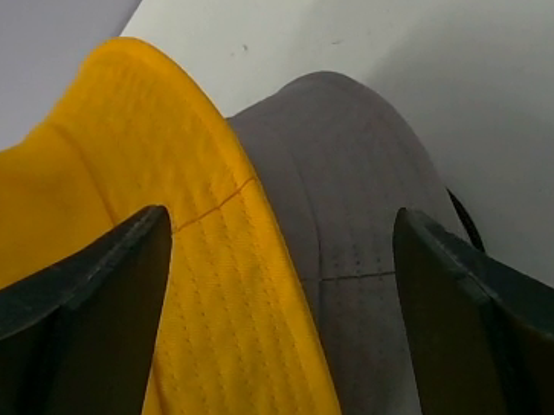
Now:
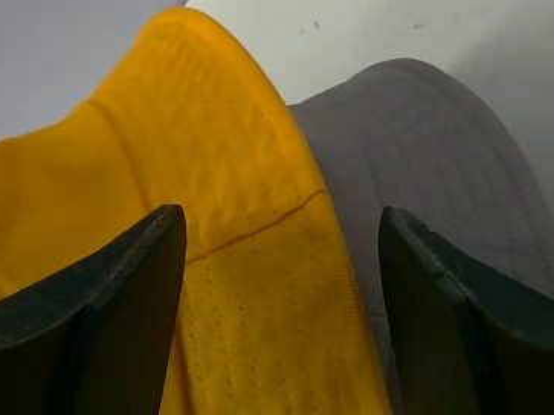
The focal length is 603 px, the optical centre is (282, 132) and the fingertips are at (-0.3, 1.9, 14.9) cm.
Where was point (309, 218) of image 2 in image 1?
[244, 201]
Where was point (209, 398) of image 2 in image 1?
[172, 356]
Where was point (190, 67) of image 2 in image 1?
[134, 88]
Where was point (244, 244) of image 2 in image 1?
[192, 228]
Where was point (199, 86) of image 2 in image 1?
[144, 102]
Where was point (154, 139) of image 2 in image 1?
[108, 150]
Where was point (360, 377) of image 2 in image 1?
[296, 323]
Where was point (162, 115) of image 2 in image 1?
[113, 129]
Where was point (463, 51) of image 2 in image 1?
[374, 62]
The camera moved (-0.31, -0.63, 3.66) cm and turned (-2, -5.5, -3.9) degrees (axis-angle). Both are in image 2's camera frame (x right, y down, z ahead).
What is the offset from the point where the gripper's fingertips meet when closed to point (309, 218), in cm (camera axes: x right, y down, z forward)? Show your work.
Match in image 1: (244, 201)
Lens distortion: small
Corrected for the turn = (244, 201) rotated by (2, 5.5, 3.9) degrees = (298, 179)
Parallax in y = 179 - 218 = -39 px
Pixels from centre = 179 - 132 = 47 px
Depth = (focal length * move down - pixels from centre * move ahead) / parallax = (603 * (-0.63) - 47 * 3.66) / (-39) = (-379.89 - 172.02) / (-39) = -551.91 / (-39) = 14.2 cm
Right of the camera = (x - centre x) * depth / focal length = (309 - 282) * 14.2 / 603 = 0.6 cm
Down from the camera = (y - centre y) * depth / focal length = (218 - 132) * 14.2 / 603 = 2.0 cm
From the fingertips = (right, down, depth) - fingertips = (0.6, 2.0, 14.2) - (-0.3, 1.9, 14.9) = (0.9, 0.1, -0.7) cm
Is that point where the fingertips would close? yes
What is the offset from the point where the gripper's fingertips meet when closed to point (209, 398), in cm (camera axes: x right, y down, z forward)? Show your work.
Match in image 1: (172, 356)
Lens distortion: small
Corrected for the turn = (172, 356) rotated by (2, 5.5, 3.9) degrees = (218, 324)
Parallax in y = 324 - 398 = -74 px
Pixels from centre = 324 - 132 = 192 px
Depth = (focal length * move down - pixels from centre * move ahead) / parallax = (603 * (-0.63) - 192 * 3.66) / (-74) = (-379.89 - 702.72) / (-74) = -1082.61 / (-74) = 14.6 cm
Right of the camera = (x - centre x) * depth / focal length = (209 - 282) * 14.6 / 603 = -1.8 cm
Down from the camera = (y - centre y) * depth / focal length = (398 - 132) * 14.6 / 603 = 6.4 cm
From the fingertips = (right, down, depth) - fingertips = (-1.8, 6.4, 14.6) - (-0.3, 1.9, 14.9) = (-1.5, 4.5, -0.3) cm
Is that point where the fingertips would close? no
